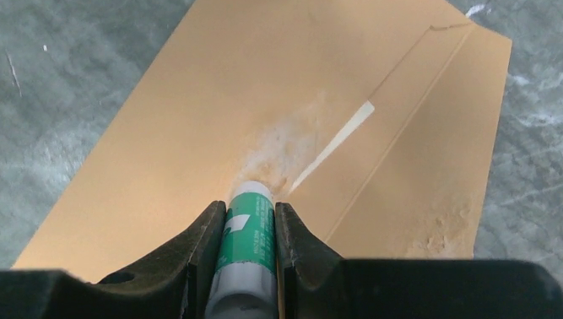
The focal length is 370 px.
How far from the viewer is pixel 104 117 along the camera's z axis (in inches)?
6.24

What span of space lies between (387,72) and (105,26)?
0.13 metres

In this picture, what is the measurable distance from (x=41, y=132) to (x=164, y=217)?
65mm

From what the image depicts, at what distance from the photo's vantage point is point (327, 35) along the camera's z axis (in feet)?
0.55

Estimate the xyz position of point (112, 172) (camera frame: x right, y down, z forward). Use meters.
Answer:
(-0.075, 0.006, 0.160)

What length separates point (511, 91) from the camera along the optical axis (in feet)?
0.60

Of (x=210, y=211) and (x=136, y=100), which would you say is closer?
(x=210, y=211)

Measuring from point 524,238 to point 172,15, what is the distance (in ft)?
0.67

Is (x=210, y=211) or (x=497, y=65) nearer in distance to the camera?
(x=210, y=211)

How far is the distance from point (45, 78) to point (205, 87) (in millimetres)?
69

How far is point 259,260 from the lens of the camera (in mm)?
106

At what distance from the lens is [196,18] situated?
159 millimetres

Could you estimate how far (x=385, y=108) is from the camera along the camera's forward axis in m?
0.17

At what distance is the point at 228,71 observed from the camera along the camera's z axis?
6.38 inches

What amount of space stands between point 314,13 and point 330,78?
3.0 centimetres

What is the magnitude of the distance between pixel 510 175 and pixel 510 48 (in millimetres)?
62

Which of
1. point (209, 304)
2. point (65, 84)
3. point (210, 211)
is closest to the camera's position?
point (209, 304)

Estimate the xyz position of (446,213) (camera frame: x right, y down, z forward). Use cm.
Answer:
(8.1, 2.6, 18.1)

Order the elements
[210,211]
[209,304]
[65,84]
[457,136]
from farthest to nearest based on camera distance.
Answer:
[457,136], [65,84], [210,211], [209,304]

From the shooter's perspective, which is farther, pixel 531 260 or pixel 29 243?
pixel 531 260

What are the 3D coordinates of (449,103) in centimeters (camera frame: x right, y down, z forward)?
(8.0, -2.7, 17.7)

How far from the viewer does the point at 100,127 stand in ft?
0.52

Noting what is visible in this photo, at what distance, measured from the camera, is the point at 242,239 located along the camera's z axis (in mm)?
115
